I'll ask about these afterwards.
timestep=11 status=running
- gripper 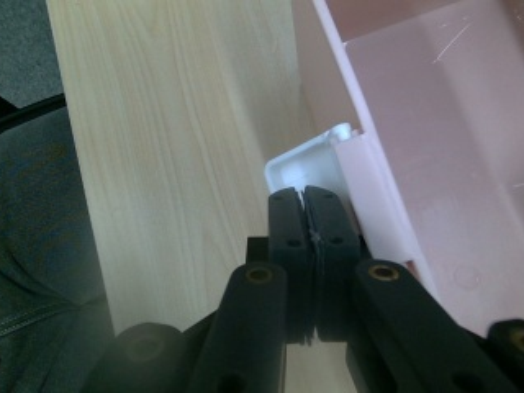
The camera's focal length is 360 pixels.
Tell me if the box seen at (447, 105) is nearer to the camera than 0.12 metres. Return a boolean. False
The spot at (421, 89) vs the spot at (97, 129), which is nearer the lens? spot at (421, 89)
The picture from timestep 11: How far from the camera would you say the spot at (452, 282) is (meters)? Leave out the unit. 0.195
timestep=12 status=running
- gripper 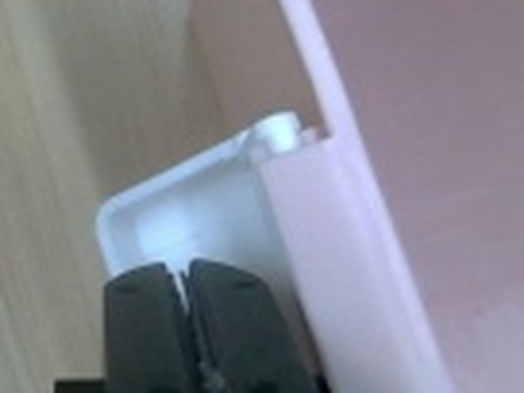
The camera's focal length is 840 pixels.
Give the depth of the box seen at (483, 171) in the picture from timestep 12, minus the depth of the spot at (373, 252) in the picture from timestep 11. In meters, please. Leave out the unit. 0.140
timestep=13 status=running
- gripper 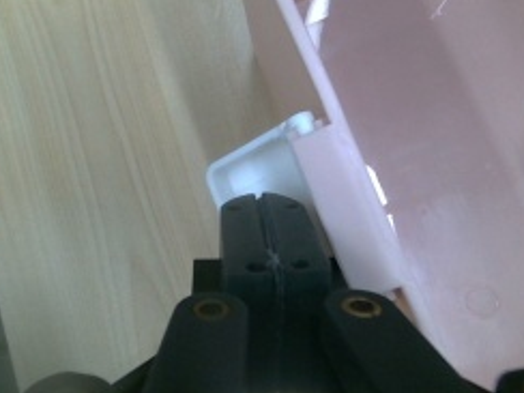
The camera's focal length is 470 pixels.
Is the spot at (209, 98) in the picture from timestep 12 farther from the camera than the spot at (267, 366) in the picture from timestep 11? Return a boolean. True
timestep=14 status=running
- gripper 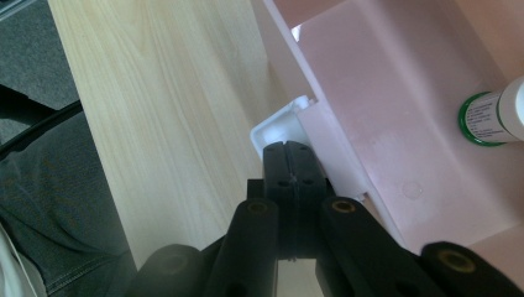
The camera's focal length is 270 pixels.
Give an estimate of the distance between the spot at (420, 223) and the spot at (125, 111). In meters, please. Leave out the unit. 0.257
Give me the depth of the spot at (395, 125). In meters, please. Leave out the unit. 0.202
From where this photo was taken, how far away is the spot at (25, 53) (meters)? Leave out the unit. 1.014
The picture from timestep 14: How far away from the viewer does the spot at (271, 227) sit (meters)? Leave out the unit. 0.065
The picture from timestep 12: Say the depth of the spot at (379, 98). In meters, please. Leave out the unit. 0.222
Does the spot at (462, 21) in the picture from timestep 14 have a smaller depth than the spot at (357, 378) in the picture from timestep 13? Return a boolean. False
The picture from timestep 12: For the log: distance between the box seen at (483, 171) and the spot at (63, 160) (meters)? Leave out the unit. 0.106
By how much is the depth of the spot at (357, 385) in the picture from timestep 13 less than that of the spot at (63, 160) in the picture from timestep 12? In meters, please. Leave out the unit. 0.159
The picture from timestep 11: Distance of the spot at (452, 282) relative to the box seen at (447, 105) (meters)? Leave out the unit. 0.101
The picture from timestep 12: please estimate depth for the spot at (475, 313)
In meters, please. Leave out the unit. 0.213
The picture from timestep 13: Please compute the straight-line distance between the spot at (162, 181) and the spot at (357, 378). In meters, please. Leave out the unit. 0.173
